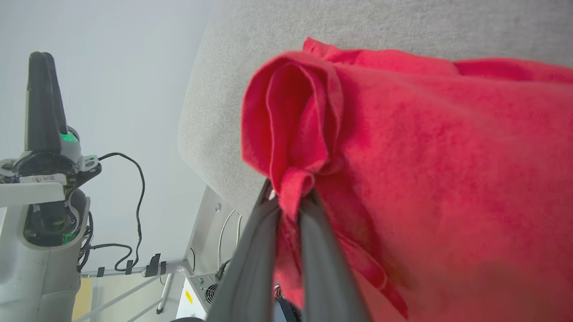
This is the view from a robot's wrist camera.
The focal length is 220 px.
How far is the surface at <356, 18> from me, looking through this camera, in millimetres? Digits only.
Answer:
188
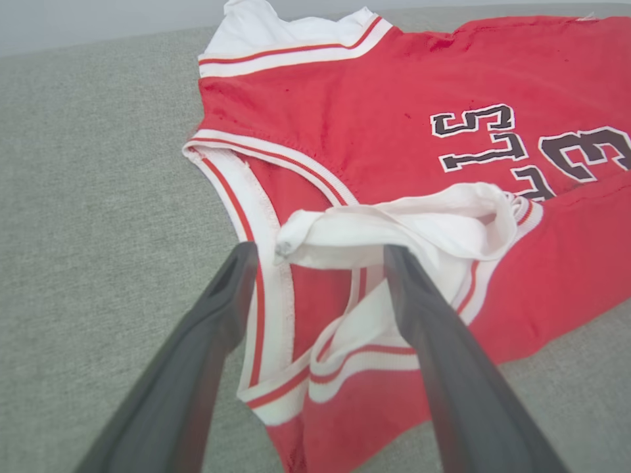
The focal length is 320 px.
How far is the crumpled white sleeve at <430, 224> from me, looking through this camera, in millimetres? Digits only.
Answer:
129
